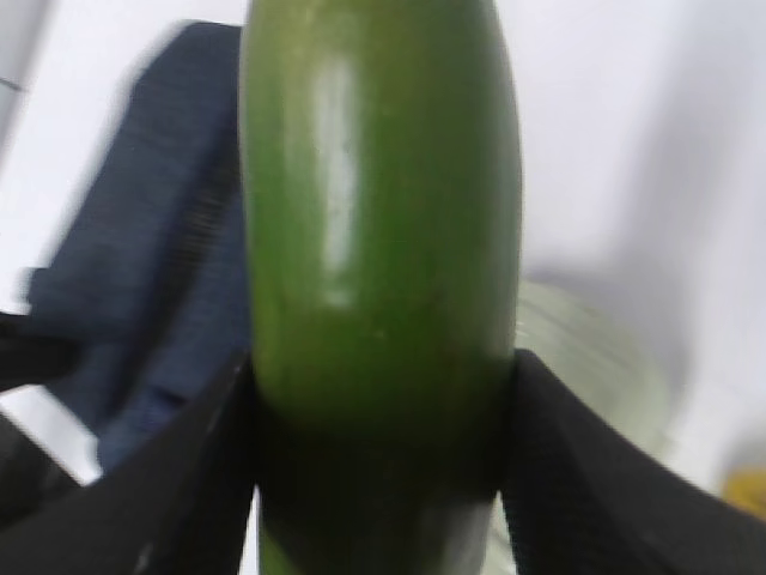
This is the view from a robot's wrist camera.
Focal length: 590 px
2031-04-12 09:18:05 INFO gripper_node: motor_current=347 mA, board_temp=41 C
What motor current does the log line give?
The log line gives a motor current of 347 mA.

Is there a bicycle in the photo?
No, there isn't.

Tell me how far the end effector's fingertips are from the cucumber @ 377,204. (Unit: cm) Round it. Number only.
5

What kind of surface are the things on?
A plain white surface.

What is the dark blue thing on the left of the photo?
It looks like a piece of dark blue cloth.

